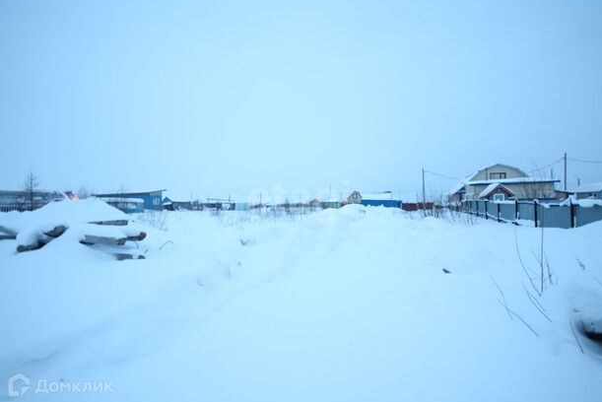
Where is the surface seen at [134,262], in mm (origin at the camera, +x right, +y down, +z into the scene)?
(-3030, 1121, 4676)

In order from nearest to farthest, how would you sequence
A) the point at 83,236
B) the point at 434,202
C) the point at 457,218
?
the point at 83,236 → the point at 457,218 → the point at 434,202

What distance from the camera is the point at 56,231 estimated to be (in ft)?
16.2

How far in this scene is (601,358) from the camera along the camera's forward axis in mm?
2241

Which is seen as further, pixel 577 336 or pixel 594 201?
pixel 594 201

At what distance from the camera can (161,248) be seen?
609 cm

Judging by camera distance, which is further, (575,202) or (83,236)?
(575,202)

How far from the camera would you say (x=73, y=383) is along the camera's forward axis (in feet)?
7.69

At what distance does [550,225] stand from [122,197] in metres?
33.4

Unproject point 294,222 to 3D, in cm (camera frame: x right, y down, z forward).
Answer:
(-38, 113, 1366)

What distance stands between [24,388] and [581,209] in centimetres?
1178

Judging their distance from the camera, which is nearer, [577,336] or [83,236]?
[577,336]

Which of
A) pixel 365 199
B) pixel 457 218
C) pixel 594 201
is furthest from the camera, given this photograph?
pixel 365 199

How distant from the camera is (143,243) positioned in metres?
5.91

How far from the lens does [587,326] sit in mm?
2388

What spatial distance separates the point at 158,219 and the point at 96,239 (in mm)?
9200

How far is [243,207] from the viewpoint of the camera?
45.4m

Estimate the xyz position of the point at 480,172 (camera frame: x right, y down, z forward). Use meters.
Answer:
(24.04, -3.75, 34.93)

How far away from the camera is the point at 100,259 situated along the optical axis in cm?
454

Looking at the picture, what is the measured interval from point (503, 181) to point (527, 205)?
2495 cm

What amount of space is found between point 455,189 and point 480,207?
88.9 ft

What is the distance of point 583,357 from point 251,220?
1496cm

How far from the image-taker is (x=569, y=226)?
311 inches
